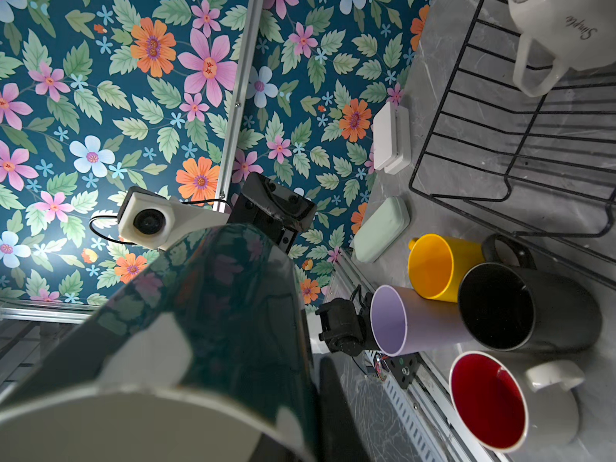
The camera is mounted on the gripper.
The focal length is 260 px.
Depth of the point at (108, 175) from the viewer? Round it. Approximately 24 in
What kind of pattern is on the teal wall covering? Flowers and leaves
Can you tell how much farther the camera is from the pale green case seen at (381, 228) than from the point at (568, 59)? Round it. Approximately 12 in
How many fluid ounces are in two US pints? There are 32 US fluid ounces in two US pints.
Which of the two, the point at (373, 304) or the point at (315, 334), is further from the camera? The point at (315, 334)
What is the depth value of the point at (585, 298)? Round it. Approximately 10 in
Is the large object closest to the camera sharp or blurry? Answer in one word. Blurry
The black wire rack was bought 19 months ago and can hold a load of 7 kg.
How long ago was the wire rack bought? The wire rack was bought 19 months ago.
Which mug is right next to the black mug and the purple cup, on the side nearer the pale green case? The yellow mug
